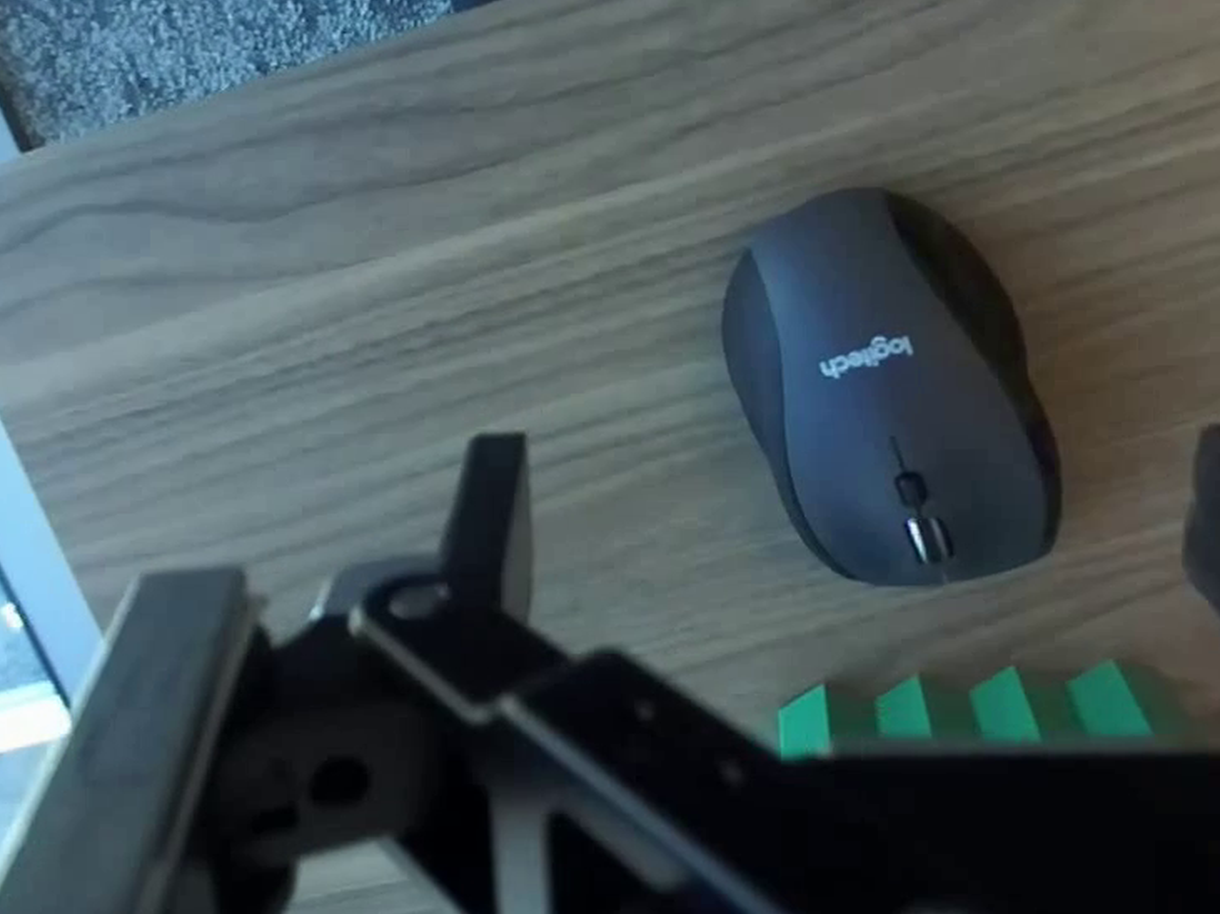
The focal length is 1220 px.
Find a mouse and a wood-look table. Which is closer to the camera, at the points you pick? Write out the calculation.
Mouse: pixel (890, 397), depth ≈ 27.2 cm
Wood-look table: pixel (331, 299), depth ≈ 31.8 cm
Compare the depths: 27.2 < 31.8
Closer: mouse
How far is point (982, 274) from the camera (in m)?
0.29
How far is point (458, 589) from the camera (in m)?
0.12
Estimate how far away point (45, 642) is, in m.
1.22
